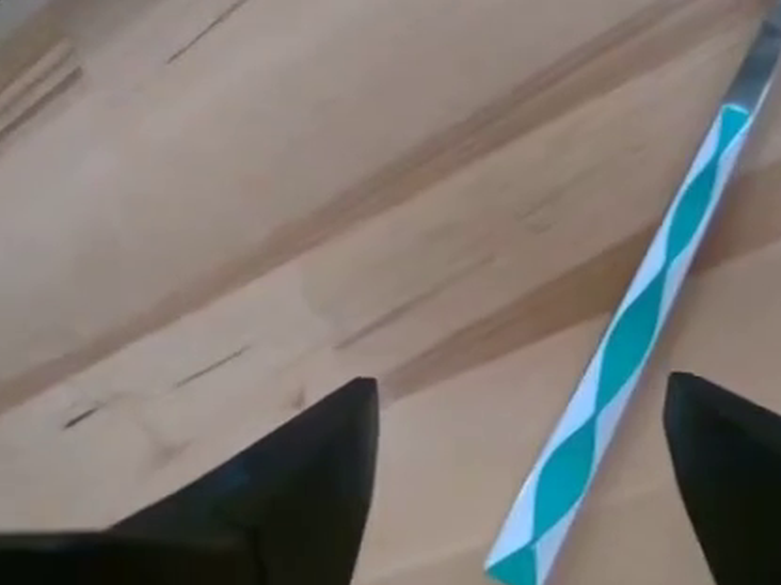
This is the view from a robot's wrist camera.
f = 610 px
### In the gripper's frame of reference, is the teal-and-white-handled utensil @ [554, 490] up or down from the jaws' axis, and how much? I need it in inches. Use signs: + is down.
+1.4

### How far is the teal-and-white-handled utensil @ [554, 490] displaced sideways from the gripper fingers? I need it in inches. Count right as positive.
+0.4

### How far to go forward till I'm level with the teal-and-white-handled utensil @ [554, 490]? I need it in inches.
0.8

